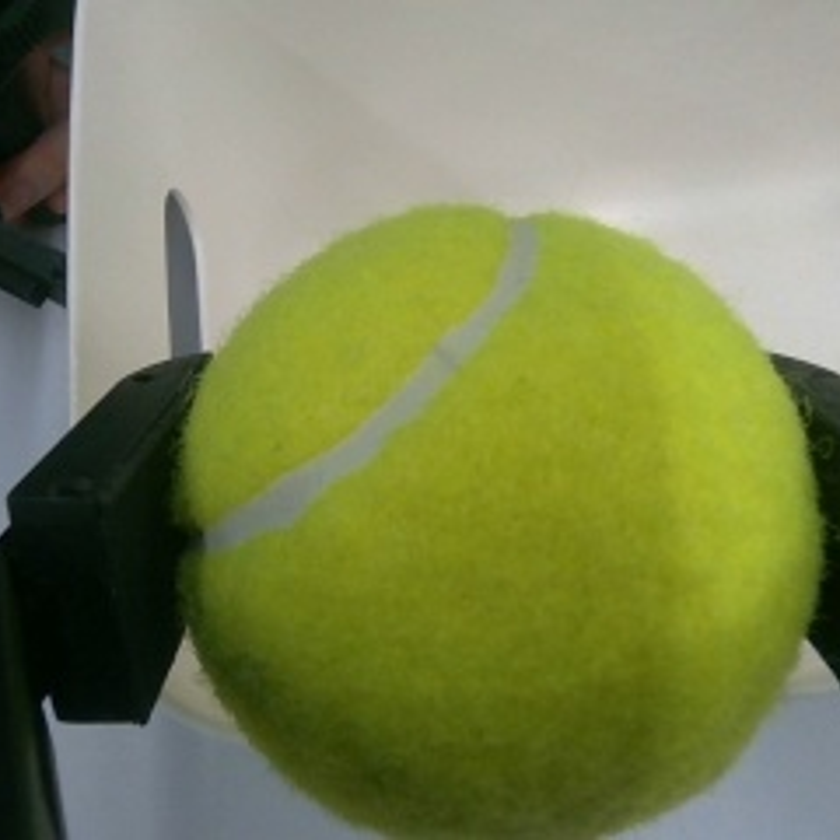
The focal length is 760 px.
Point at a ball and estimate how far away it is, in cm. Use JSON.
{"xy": [498, 491], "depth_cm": 5.3}
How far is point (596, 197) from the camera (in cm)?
28.2
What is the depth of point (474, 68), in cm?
25.1
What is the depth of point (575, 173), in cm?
27.7
